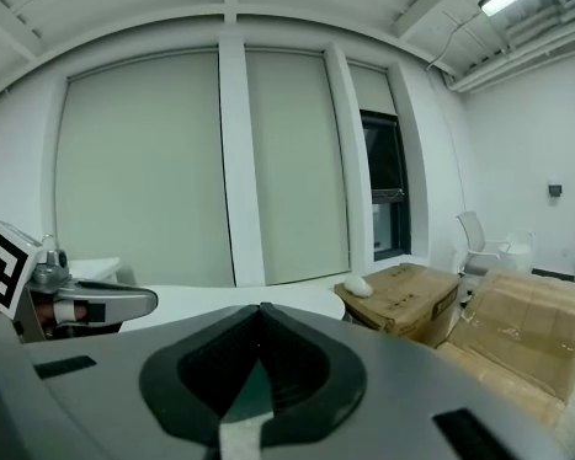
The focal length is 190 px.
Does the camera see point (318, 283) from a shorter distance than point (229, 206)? No
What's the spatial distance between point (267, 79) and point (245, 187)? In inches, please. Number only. 39.0
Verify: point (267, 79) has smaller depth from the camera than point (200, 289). No
